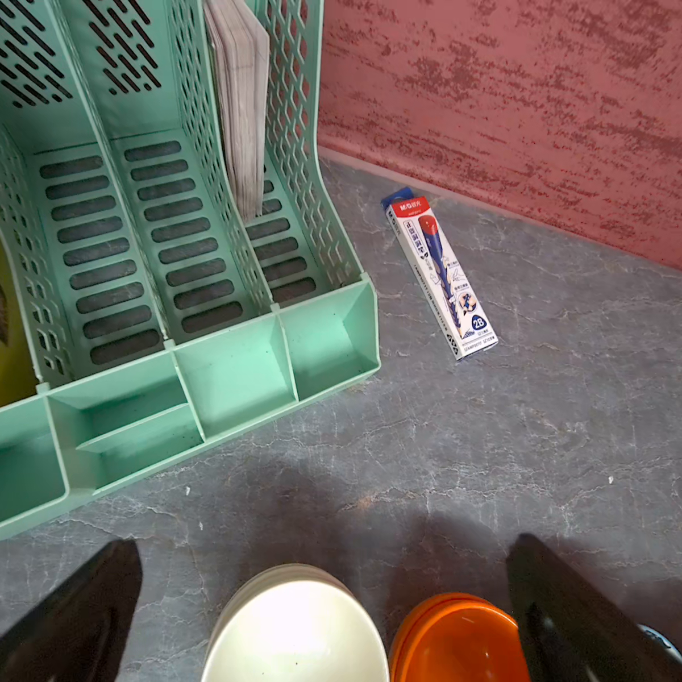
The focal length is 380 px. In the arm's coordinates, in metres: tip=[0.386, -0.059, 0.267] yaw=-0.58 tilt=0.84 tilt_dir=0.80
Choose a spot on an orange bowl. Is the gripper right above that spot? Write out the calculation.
Orange bowl: at (456, 643)
Where the gripper would land: (261, 508)
Gap right in the picture ~ 0.149 m
Gap up in the picture ~ -0.089 m
Picture right, in the arm's axes = (cos(yaw), sin(yaw)) = (cos(-0.58), sin(-0.58)) = (0.836, -0.548)
Picture up, in the arm's axes = (-sin(yaw), cos(yaw)) = (0.548, 0.836)
Move = gap right * picture right + gap up * picture up = 0.149 * (0.836, -0.548) + (-0.089) * (0.548, 0.836) = (0.076, -0.156) m
Goal = tip + move = (0.386, -0.059) + (0.076, -0.156) = (0.462, -0.215) m
Distance to move = sqrt(0.076**2 + (-0.156)**2) = 0.174 m
Lined up (within 0.02 m)? 0.174 >= 0.02, so no
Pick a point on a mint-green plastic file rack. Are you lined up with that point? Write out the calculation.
Mint-green plastic file rack: at (198, 320)
Where the gripper would land: (261, 508)
Gap right in the picture ~ -0.068 m
Gap up in the picture ~ 0.156 m
Picture right, in the arm's axes = (cos(yaw), sin(yaw)) = (cos(-0.58), sin(-0.58)) = (0.836, -0.548)
Picture up, in the arm's axes = (-sin(yaw), cos(yaw)) = (0.548, 0.836)
Move = gap right * picture right + gap up * picture up = -0.068 * (0.836, -0.548) + 0.156 * (0.548, 0.836) = (0.029, 0.168) m
Goal = tip + move = (0.386, -0.059) + (0.029, 0.168) = (0.415, 0.109) m
Distance to move = sqrt(0.029**2 + 0.168**2) = 0.170 m
Lined up (within 0.02 m)? 0.170 >= 0.02, so no
